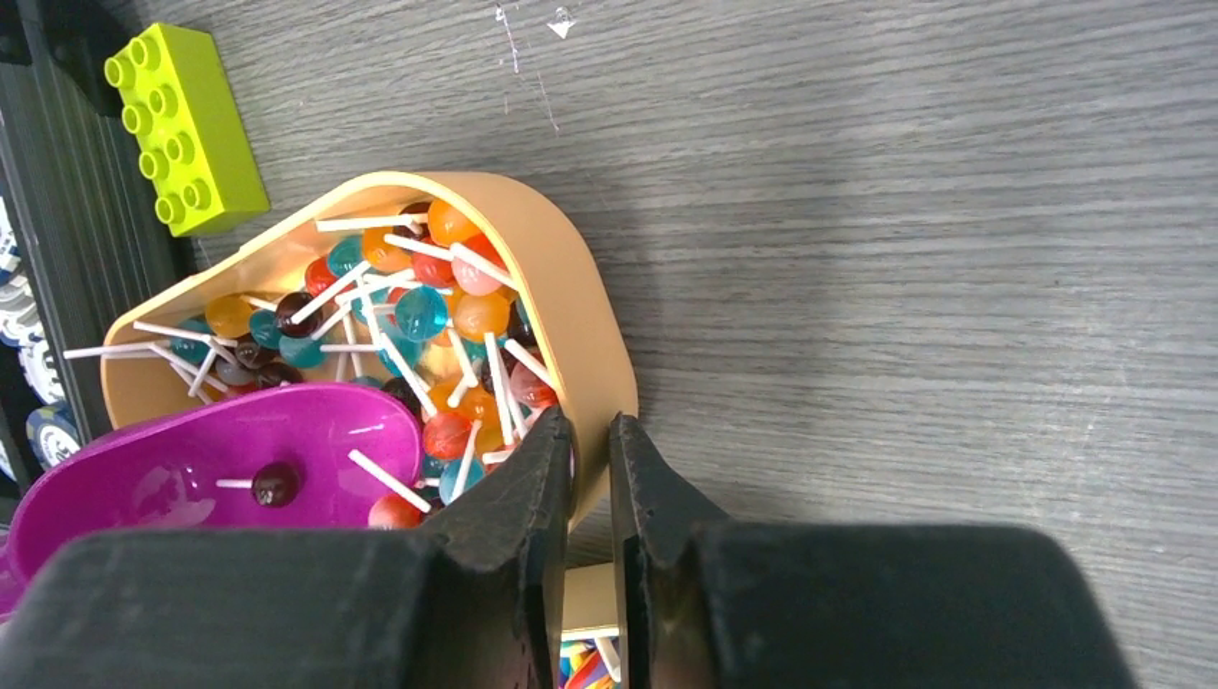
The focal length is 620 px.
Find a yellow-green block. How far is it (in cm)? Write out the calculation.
Pixel: (163, 72)
Edge pixels: (140, 146), (236, 110)
Apparent size = √((236 − 140)² + (146 − 110)²) = 103 px
Actual size ≈ 3.6 cm
Distance from the camera = focal length × actual size / apparent size = 620 × 3.6 / 103 = 21.7 cm
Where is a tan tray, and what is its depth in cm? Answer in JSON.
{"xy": [522, 221], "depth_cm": 14.1}
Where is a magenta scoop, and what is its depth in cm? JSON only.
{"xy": [137, 481], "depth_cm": 19.0}
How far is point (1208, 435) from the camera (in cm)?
12.7
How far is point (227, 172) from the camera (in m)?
0.212
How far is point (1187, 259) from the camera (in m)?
0.122
